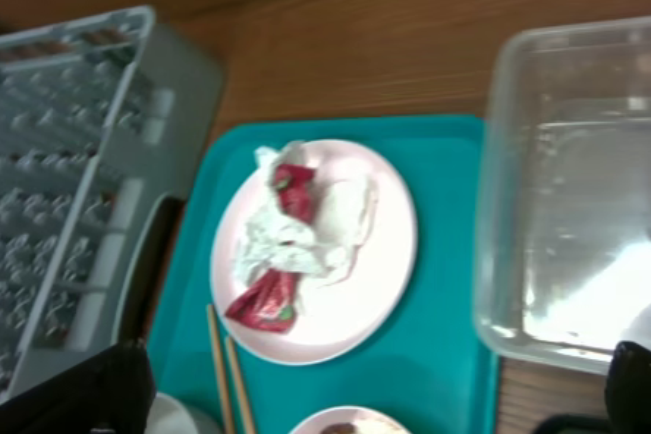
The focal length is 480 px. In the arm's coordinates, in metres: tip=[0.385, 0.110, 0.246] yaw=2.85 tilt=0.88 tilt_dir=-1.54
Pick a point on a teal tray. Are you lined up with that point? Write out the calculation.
Teal tray: at (418, 374)
Where the gripper would land if lowered vertically: (515, 384)
Offset right in the image ≈ -0.067 m
Offset up in the image ≈ 0.006 m
Image right, in the arm's axes = (cos(yaw), sin(yaw)) = (cos(2.85), sin(2.85)) = (-0.958, 0.287)
Image up, in the arm's axes = (-sin(yaw), cos(yaw)) = (-0.287, -0.958)
Move = offset right × image right + offset up × image up = -0.067 × (-0.958, 0.287) + 0.006 × (-0.287, -0.958) = (0.062, -0.025) m
New position = tip + move = (0.385, 0.110) + (0.062, -0.025) = (0.447, 0.085) m
Length of the move = √(0.062² + (-0.025)²) = 0.067 m
Lined up (within 0.02 m)? 0.067 ≥ 0.02, so no
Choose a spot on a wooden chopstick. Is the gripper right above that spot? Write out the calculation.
Wooden chopstick: at (216, 357)
Where the gripper would land if lowered vertically: (515, 384)
Offset right in the image ≈ -0.243 m
Offset up in the image ≈ 0.020 m
Image right, in the arm's axes = (cos(yaw), sin(yaw)) = (cos(2.85), sin(2.85)) = (-0.958, 0.287)
Image up, in the arm's axes = (-sin(yaw), cos(yaw)) = (-0.287, -0.958)
Move = offset right × image right + offset up × image up = -0.243 × (-0.958, 0.287) + 0.020 × (-0.287, -0.958) = (0.227, -0.089) m
New position = tip + move = (0.385, 0.110) + (0.227, -0.089) = (0.612, 0.021) m
Length of the move = √(0.227² + (-0.089)²) = 0.244 m
Lined up (within 0.02 m)? 0.244 ≥ 0.02, so no
